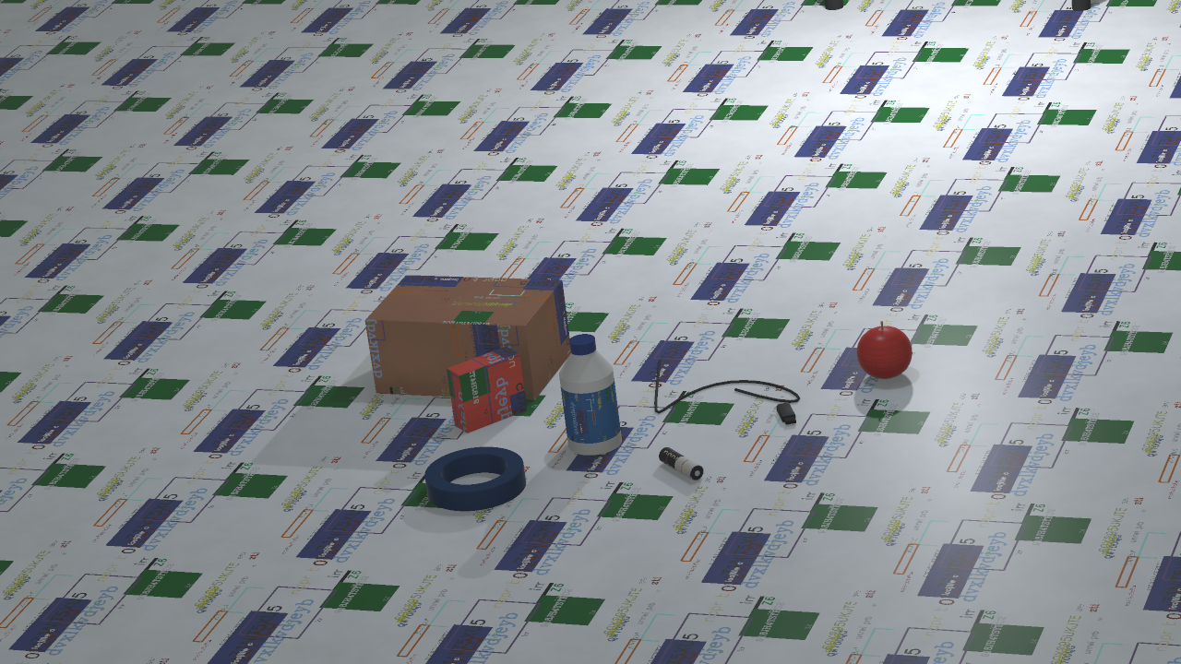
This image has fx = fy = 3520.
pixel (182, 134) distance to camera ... 516 centimeters
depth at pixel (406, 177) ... 490 centimeters
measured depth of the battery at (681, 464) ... 395 centimeters
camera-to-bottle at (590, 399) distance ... 400 centimeters
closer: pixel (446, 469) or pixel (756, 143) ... pixel (446, 469)
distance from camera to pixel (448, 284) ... 428 centimeters
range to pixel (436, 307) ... 422 centimeters
